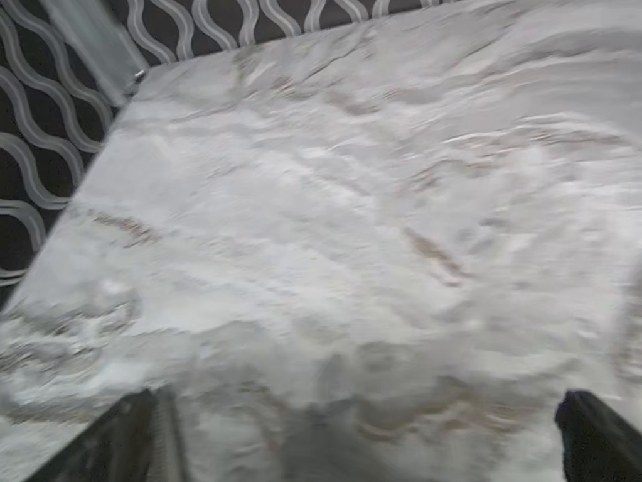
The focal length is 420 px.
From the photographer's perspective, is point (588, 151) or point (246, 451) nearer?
point (246, 451)

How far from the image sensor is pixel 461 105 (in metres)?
0.295

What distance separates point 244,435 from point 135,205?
7.67 inches

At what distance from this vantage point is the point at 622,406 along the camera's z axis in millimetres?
168

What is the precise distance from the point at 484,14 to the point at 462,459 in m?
0.345

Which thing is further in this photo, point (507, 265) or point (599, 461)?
point (507, 265)

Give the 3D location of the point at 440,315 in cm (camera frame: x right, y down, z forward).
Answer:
(6.1, 3.4, 21.3)

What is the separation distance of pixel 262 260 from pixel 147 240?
9.4 centimetres

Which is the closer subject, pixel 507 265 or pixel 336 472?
pixel 336 472

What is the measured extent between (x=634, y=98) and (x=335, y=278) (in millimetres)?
226

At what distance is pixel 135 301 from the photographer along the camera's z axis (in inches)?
11.00

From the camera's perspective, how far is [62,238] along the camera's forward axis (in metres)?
0.336

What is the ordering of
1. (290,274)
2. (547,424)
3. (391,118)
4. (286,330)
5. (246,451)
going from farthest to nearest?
(391,118) > (290,274) > (286,330) > (246,451) > (547,424)

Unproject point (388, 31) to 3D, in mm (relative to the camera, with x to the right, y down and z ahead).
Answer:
(66, -190, 385)

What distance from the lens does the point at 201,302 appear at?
0.263 m

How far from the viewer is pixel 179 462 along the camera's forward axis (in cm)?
21.3

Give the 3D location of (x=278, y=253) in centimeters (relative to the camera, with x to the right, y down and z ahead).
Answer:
(-2.5, 0.6, 26.7)

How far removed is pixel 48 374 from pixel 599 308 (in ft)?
0.975

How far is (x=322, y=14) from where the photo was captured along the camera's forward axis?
1.538 ft

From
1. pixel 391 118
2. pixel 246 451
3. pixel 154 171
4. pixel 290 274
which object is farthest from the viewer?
pixel 154 171

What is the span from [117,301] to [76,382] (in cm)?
4.7

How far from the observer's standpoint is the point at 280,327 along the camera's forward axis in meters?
0.237

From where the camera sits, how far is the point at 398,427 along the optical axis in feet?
0.629
